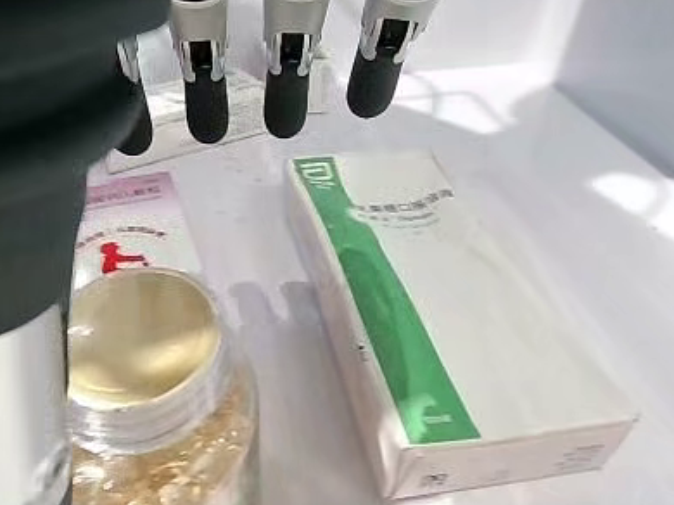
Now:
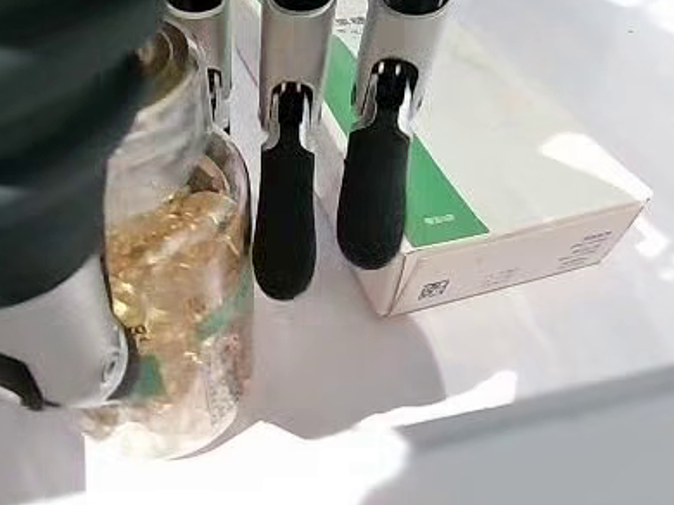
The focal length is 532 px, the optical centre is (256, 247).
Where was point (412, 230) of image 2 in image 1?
[410, 427]
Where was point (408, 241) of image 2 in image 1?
[406, 437]
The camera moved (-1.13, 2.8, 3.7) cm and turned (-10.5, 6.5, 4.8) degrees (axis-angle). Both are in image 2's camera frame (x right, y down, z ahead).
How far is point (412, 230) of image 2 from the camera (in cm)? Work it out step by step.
In image 1: (410, 427)
Lens distortion: small
With the camera's turn undone = (410, 427) rotated by (10.5, -6.5, -4.8) degrees = (351, 310)
Parallax in y = 310 − 230 = 80 px
Pixels from centre = 310 − 247 = 63 px
Depth = (focal length × move down − pixels from centre × move ahead) / parallax = (532 × 2.8 − 63 × 3.7) / 80 = (1489.6 − 233.1) / 80 = 1256.5 / 80 = 15.7 cm
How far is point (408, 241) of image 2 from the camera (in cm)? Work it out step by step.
In image 1: (406, 437)
Lens distortion: small
With the camera's turn undone = (406, 437) rotated by (10.5, -6.5, -4.8) degrees = (348, 320)
Parallax in y = 320 − 241 = 79 px
Pixels from centre = 320 − 247 = 73 px
Depth = (focal length × move down − pixels from centre × move ahead) / parallax = (532 × 2.8 − 73 × 3.7) / 79 = (1489.6 − 270.1) / 79 = 1219.5 / 79 = 15.4 cm
